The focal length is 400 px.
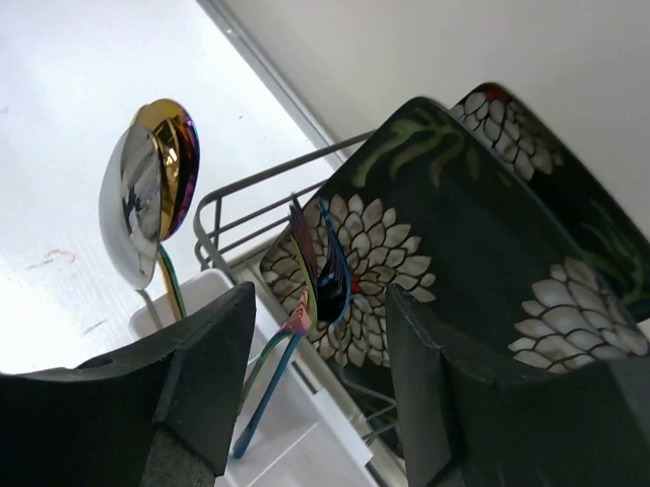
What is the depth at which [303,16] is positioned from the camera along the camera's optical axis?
0.504 metres

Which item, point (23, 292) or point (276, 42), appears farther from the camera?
point (276, 42)

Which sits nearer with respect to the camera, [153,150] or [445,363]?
[445,363]

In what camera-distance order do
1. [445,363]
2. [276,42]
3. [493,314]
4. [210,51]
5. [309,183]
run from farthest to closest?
[276,42] → [210,51] → [309,183] → [493,314] → [445,363]

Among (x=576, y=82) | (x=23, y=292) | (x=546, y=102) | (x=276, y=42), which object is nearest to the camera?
(x=23, y=292)

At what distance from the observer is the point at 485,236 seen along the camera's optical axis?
0.757 feet

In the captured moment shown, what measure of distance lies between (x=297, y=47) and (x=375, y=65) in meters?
0.132

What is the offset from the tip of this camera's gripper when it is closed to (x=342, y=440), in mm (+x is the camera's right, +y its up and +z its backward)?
(10, -79, -45)

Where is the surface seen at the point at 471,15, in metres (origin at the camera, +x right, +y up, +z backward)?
(0.130, 0.212, -0.371)

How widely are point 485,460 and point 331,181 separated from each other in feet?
0.714

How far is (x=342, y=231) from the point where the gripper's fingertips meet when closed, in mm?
137

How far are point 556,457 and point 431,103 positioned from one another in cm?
19.8

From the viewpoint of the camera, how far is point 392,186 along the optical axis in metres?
0.253

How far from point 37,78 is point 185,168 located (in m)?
0.363

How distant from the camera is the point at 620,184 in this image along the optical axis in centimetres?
33.7

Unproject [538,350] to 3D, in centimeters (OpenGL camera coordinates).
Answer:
(12.1, -6.5, -23.4)

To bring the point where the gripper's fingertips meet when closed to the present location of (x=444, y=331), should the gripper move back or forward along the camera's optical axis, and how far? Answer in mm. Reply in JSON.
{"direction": "back", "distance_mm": 52}

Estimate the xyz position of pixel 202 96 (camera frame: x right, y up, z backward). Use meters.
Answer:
(-0.153, 0.168, -0.463)

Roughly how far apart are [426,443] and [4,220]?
0.356 m

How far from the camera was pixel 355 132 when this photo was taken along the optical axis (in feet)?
1.706

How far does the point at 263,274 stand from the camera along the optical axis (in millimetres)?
315

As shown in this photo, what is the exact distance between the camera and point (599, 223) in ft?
0.854

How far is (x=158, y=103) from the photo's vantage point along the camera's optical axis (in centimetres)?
13.4

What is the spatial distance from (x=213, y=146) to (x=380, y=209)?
0.819 ft

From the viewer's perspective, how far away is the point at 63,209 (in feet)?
1.078

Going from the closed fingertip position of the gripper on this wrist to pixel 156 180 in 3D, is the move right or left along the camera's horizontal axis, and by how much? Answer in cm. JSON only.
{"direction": "left", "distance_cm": 5.3}

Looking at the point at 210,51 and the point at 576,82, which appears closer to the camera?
the point at 576,82
